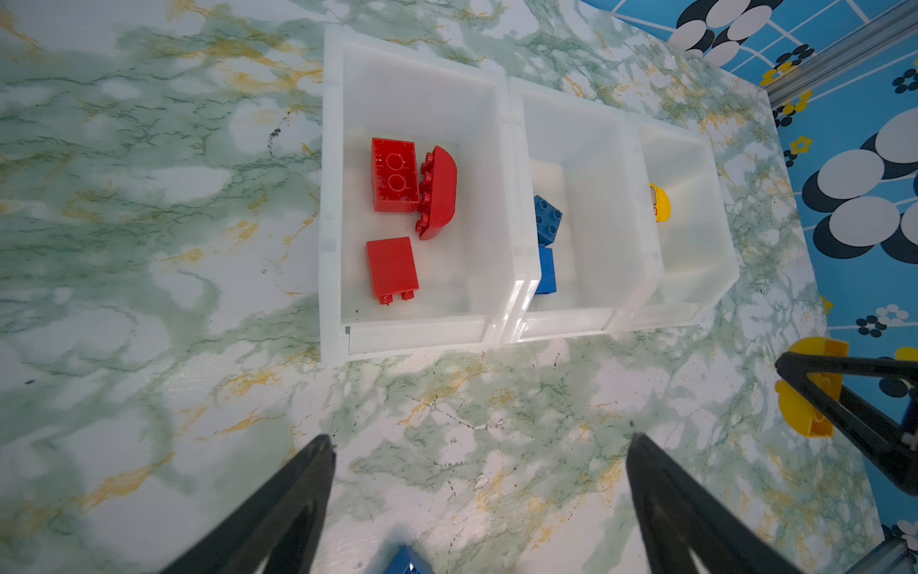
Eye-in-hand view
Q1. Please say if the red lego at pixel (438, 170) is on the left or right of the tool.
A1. Hmm, left.

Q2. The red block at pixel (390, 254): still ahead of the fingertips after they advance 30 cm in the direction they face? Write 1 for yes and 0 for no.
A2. 0

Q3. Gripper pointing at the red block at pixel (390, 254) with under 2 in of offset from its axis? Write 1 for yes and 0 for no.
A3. 0

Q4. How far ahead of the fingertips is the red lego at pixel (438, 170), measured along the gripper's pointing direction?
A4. About 0.189 m.

